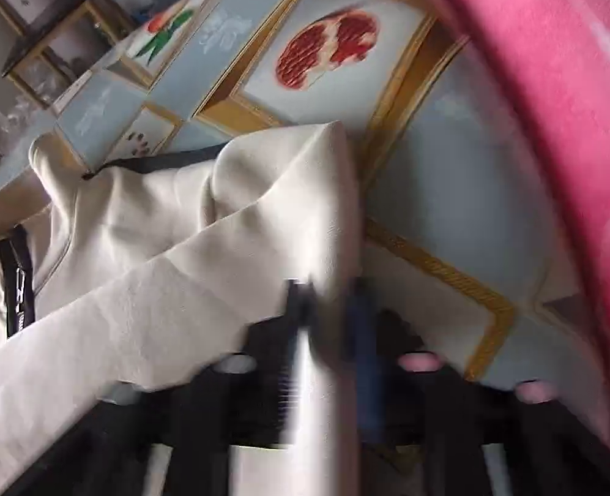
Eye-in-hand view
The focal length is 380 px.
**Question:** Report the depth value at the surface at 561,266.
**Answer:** 10.4cm

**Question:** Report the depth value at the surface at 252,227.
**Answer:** 14.5cm

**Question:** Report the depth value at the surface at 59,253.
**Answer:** 20.5cm

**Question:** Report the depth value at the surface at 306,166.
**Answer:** 13.2cm

